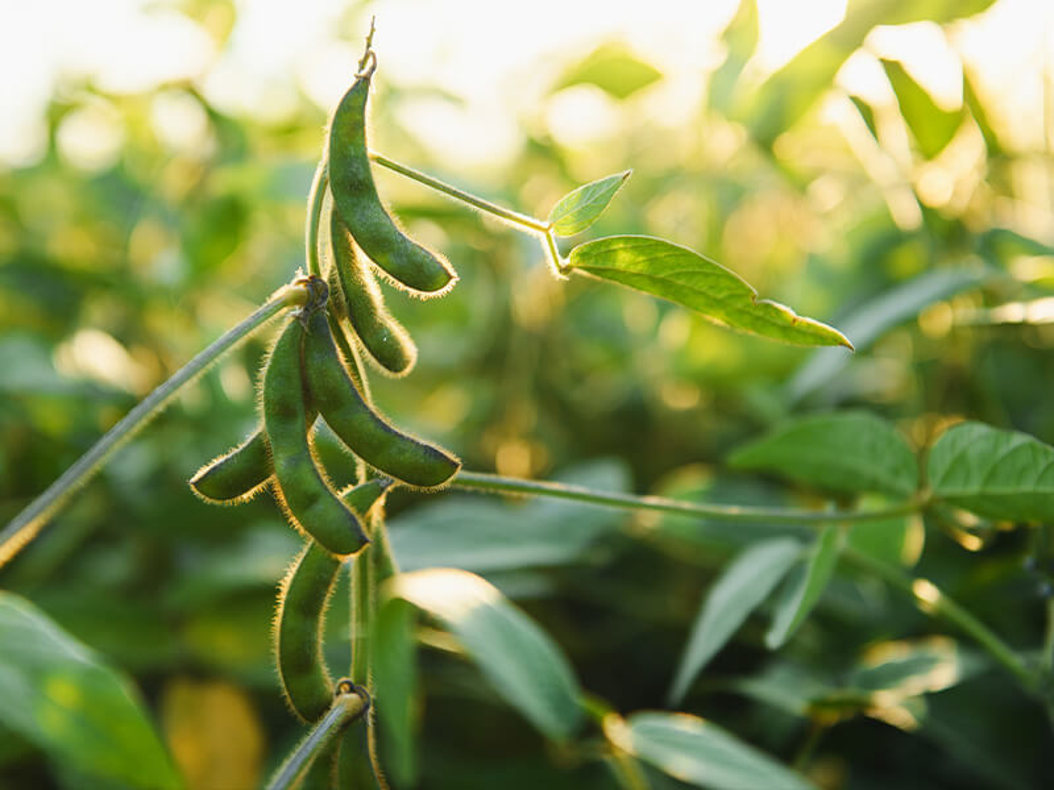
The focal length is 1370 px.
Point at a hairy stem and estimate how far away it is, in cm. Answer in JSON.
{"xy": [673, 503], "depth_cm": 29.0}
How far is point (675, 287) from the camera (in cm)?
26.7
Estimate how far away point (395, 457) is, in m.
0.251
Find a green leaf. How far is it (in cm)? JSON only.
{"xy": [697, 286], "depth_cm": 26.6}
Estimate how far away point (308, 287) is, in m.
0.251
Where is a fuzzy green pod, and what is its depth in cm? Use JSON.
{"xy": [311, 616], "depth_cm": 25.9}
